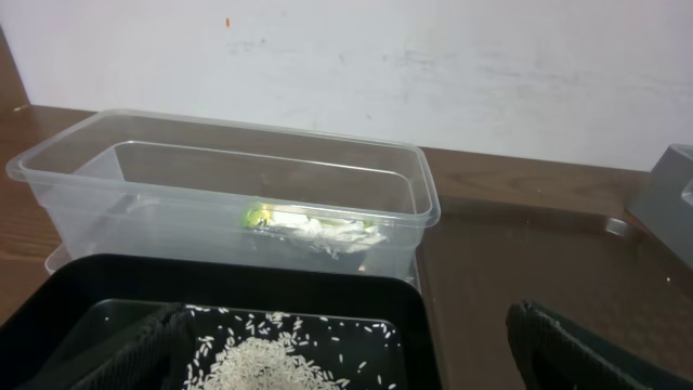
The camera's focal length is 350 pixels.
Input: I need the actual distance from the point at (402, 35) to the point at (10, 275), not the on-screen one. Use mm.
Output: 533 mm
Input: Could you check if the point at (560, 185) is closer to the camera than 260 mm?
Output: nope
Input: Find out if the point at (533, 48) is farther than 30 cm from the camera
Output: yep
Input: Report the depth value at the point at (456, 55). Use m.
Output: 0.540 m
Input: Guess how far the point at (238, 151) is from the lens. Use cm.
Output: 36.9 cm
